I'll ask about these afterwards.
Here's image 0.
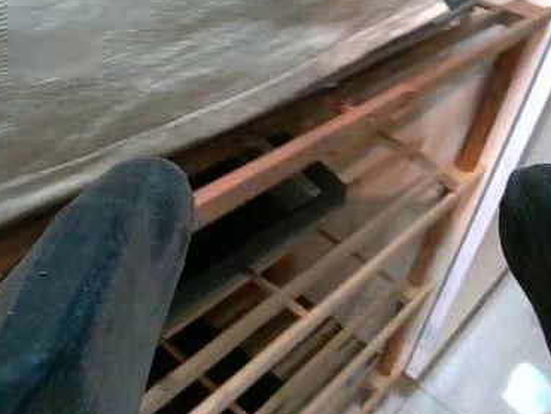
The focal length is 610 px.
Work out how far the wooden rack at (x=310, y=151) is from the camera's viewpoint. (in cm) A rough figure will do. Approximately 31 cm.
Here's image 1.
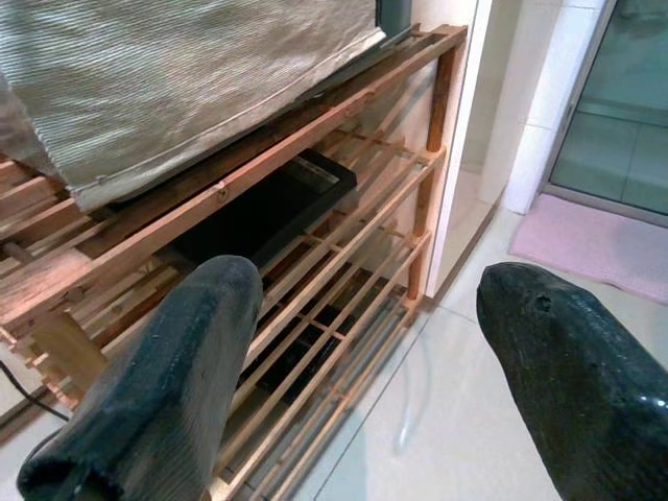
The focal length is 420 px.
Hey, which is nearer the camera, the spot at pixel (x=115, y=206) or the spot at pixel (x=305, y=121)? It's the spot at pixel (x=115, y=206).
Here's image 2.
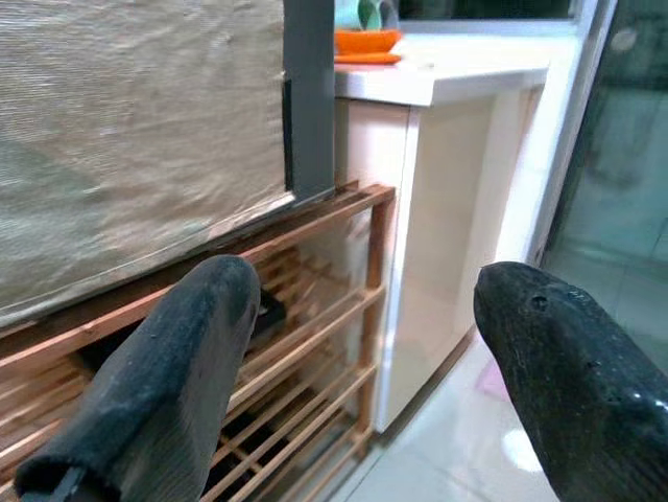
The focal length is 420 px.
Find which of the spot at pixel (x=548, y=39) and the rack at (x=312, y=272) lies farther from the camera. That's the spot at pixel (x=548, y=39).
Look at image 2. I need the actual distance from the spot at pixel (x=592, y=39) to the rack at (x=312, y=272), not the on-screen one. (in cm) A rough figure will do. roughly 80 cm
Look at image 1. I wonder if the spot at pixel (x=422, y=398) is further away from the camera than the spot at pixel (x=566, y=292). Yes
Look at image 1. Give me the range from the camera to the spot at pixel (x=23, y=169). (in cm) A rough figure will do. Depth: 34 cm.
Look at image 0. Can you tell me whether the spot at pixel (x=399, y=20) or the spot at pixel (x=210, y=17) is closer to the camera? The spot at pixel (x=210, y=17) is closest.
